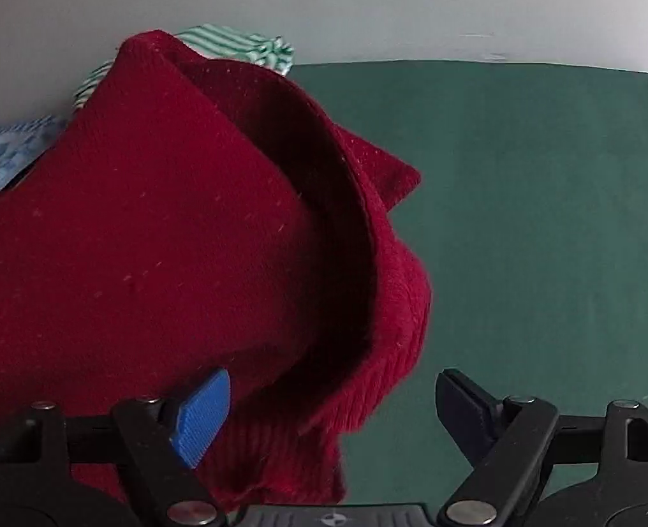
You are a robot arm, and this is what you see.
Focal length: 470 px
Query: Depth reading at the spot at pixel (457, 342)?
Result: About 279 millimetres from the camera.
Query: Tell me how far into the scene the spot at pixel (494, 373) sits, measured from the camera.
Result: 258 millimetres or so.
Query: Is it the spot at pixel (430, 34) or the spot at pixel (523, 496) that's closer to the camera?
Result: the spot at pixel (523, 496)
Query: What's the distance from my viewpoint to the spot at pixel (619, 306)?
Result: Estimated at 266 millimetres.
